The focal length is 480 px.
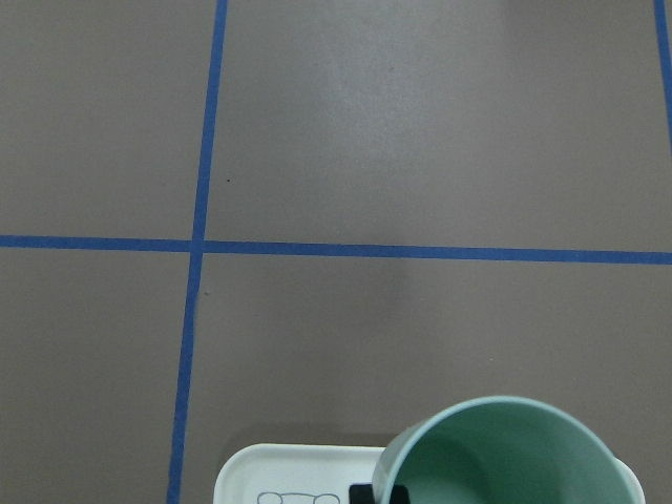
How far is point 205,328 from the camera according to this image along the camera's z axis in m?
0.38

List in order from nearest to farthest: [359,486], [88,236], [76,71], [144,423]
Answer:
1. [359,486]
2. [144,423]
3. [88,236]
4. [76,71]

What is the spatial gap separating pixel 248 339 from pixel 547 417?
0.24 m

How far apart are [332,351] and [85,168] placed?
0.847ft

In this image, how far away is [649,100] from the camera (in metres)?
0.42

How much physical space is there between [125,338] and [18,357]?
0.277ft

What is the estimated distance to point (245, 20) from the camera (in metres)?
0.44

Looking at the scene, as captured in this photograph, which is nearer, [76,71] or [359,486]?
[359,486]

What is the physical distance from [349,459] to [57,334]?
0.25 meters

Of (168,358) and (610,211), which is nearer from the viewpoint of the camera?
(168,358)

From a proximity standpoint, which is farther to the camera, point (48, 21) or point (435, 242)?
point (48, 21)

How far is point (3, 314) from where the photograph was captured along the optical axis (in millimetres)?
385

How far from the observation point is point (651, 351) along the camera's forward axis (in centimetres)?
38.1

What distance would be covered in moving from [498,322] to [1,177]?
429mm

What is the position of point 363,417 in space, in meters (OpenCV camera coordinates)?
(0.021, 0.128, 0.371)

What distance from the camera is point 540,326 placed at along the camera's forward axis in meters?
0.39

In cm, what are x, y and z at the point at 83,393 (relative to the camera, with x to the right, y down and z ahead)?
(-19.5, 11.1, 37.4)

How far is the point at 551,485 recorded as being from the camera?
0.20 meters

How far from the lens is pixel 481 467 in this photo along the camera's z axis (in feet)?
0.75

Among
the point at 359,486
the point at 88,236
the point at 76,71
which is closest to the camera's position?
the point at 359,486

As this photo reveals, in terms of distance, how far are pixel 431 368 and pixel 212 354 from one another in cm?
17.1

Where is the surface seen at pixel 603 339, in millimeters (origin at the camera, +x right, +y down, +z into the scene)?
(211, 71, 383)

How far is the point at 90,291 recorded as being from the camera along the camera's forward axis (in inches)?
15.31
